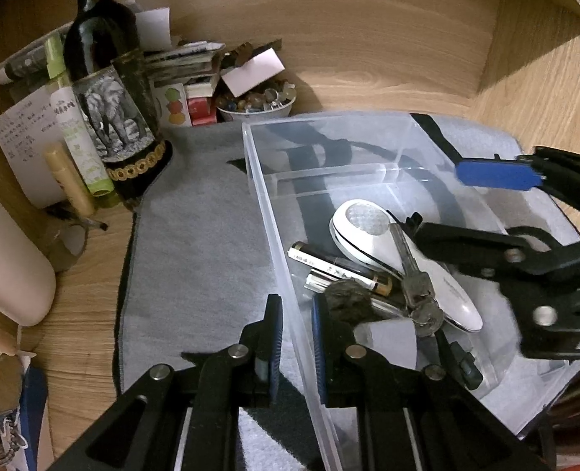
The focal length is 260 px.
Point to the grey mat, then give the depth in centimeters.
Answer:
(198,238), 21.3 centimeters

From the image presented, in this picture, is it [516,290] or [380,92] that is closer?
[516,290]

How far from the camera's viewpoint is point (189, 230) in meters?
0.218

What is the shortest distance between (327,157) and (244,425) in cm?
22.7

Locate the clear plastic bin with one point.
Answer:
(281,259)

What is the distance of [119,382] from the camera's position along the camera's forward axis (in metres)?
0.137

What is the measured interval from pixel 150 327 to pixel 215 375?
0.131 m

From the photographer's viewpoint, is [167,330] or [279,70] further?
[279,70]

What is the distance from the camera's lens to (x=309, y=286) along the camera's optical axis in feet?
0.597

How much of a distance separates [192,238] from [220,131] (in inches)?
5.18

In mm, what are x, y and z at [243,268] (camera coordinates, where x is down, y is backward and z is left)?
(25, -198, 37)

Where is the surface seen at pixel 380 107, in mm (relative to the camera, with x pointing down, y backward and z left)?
(-233, -405, -161)

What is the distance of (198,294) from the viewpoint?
183 mm

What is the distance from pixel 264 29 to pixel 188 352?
1.275 feet

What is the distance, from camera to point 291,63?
1.064 ft

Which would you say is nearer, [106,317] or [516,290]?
[516,290]

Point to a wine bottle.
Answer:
[109,104]

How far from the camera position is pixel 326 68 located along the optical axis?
338 mm

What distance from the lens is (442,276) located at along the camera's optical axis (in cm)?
16.2

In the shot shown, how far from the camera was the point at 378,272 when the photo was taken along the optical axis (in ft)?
0.568
